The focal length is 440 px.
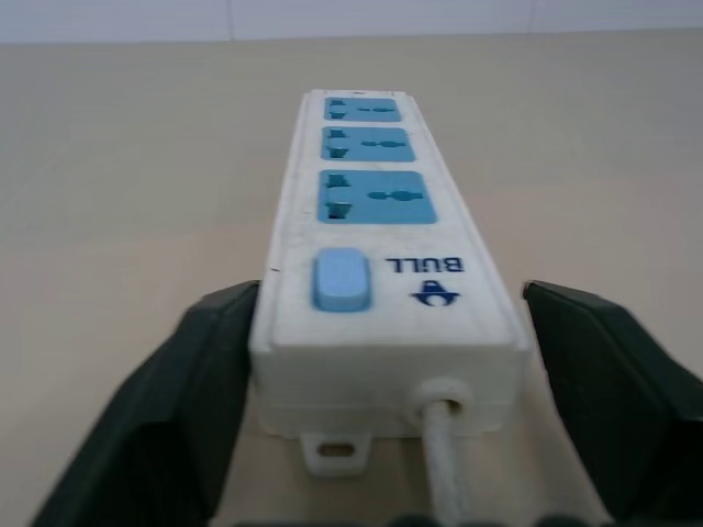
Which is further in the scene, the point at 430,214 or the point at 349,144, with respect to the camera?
the point at 349,144

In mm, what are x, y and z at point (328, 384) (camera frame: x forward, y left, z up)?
(85, 4, -23)

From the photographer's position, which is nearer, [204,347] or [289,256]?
[204,347]

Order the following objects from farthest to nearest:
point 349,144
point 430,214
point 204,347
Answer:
point 349,144
point 430,214
point 204,347

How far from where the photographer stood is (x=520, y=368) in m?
0.084

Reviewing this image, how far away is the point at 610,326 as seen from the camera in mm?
72

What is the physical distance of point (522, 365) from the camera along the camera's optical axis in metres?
0.084

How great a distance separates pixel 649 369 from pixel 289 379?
0.060 meters

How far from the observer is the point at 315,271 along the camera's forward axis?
0.092 m

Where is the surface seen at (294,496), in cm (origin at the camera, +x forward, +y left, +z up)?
(9.9, 1.3, -5.3)

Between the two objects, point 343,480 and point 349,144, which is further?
point 349,144

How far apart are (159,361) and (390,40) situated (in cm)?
49.6

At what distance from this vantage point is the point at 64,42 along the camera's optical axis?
428 mm

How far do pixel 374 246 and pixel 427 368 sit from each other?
3.4 cm

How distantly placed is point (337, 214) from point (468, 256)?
0.123ft

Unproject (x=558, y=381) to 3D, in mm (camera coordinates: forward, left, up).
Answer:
(88, -42, -24)

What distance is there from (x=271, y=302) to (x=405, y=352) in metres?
0.028

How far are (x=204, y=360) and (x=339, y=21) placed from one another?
497 mm

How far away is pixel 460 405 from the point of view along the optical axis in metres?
0.088

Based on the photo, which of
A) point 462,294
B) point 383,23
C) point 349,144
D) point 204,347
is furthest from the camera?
point 383,23

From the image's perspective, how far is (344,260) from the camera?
0.094 meters

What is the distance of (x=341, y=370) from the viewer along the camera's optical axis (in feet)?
0.270

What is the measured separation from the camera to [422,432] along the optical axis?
9.4 cm
